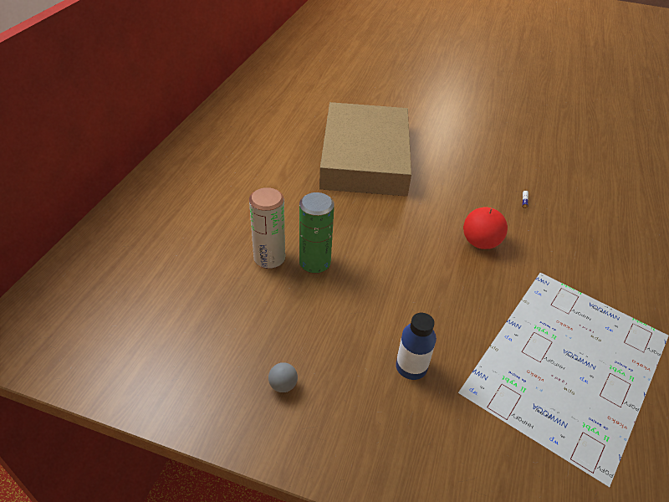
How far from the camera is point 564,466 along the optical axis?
69.5cm

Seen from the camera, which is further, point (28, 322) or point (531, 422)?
point (28, 322)

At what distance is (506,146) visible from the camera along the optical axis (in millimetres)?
1211

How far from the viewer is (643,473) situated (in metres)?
0.693

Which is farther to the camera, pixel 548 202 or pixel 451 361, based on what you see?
pixel 548 202

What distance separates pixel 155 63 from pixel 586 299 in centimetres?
89.6

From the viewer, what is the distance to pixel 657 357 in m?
0.822

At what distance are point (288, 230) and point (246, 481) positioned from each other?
1.461ft

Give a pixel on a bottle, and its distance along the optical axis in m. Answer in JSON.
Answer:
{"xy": [416, 347], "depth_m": 0.725}

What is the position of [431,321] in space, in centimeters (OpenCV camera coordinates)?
(12.6, 9.2, 72.0)

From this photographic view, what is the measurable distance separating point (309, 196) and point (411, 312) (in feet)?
0.790

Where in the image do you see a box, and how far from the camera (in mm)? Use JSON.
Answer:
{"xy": [366, 150], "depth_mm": 1084}

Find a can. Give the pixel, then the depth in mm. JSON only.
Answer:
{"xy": [268, 227], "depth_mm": 846}

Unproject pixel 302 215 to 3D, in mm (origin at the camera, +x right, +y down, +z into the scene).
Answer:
(-49, -54, 834)

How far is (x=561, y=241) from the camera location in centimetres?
99.8

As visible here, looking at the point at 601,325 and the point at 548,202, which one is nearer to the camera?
the point at 601,325

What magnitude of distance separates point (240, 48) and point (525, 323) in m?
0.987

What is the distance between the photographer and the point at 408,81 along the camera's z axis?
4.613 feet

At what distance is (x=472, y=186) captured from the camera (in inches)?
43.37

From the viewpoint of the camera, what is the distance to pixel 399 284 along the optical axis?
0.904 meters
